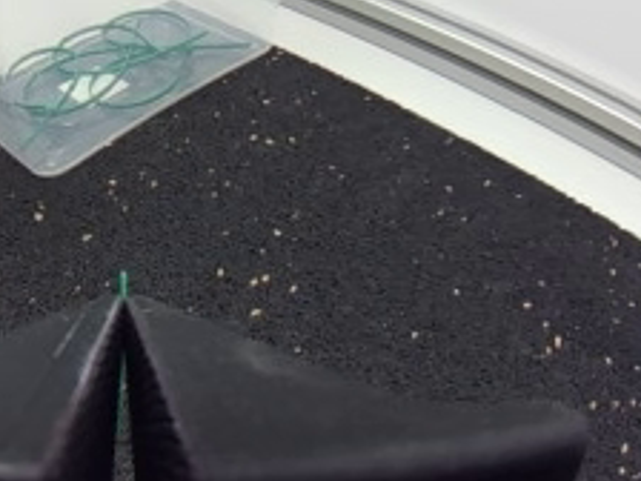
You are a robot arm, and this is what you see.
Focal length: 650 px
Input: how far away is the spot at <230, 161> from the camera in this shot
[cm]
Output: 41.1
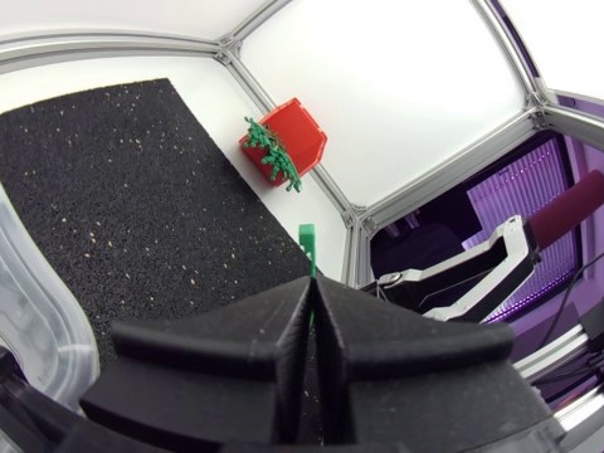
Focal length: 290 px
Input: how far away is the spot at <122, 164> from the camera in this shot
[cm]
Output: 30.2
